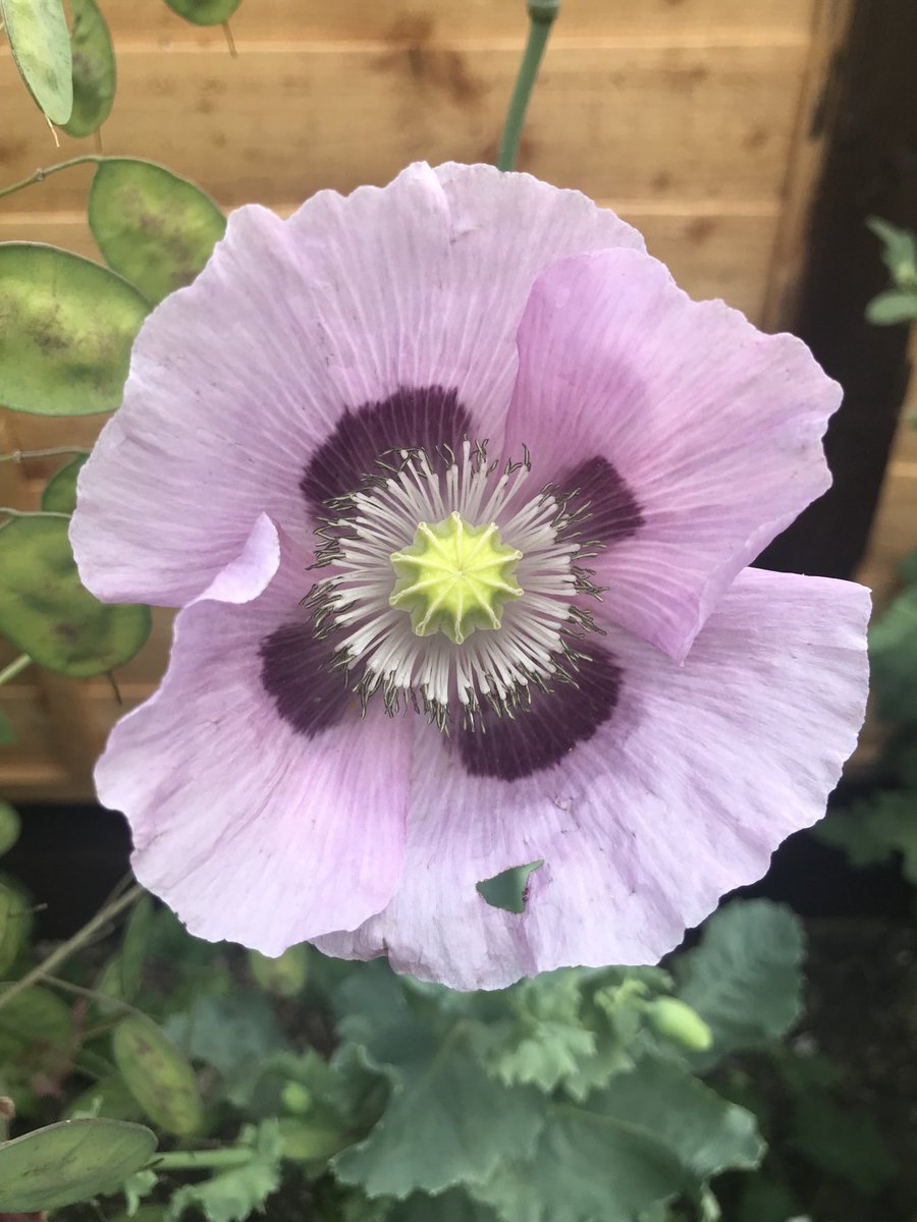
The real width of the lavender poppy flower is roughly 9.7 centimeters.
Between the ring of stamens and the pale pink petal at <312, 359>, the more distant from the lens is the ring of stamens.
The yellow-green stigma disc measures 1.8 centimeters across.
